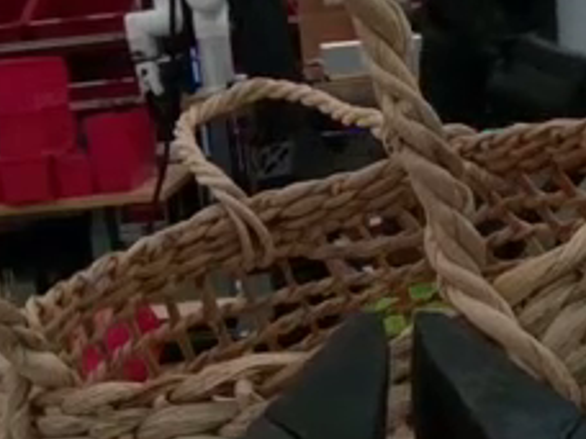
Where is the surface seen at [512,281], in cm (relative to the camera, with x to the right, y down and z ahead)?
(3.8, 1.1, 14.4)

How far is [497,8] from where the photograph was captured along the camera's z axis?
0.619 meters

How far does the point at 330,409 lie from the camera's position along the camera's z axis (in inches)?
2.96

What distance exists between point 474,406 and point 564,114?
560mm

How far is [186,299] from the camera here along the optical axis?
1.037 feet

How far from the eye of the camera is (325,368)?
8.5 centimetres

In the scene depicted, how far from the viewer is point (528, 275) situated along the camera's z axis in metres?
0.145

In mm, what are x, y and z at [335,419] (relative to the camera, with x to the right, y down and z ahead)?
(4, 18, 73)

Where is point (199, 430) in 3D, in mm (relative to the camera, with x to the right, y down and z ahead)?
(-17, 39, 154)

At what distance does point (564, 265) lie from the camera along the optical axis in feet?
0.479

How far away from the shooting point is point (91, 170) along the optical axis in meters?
2.254

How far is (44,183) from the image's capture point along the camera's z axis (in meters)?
2.222

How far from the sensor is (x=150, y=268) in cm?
30.1
